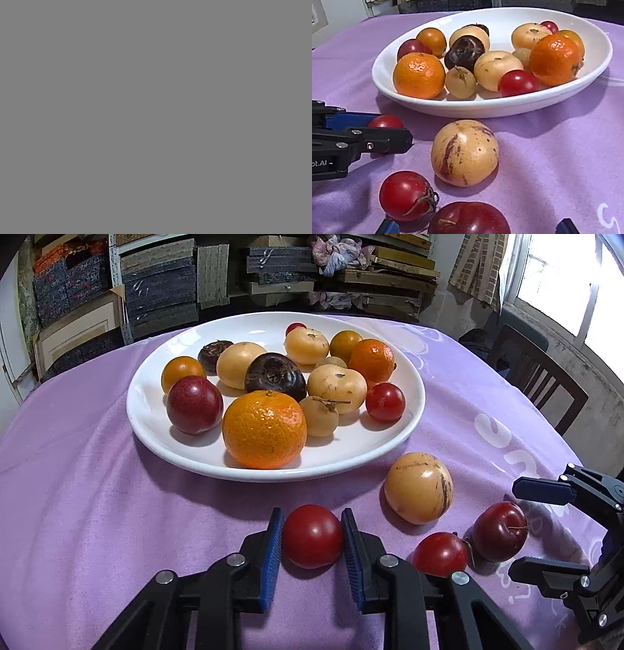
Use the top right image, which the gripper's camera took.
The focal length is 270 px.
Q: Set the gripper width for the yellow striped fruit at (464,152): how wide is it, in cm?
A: Looks like 4.4 cm.
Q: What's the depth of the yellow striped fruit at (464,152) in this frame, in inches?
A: The yellow striped fruit at (464,152) sits about 6.5 in away.
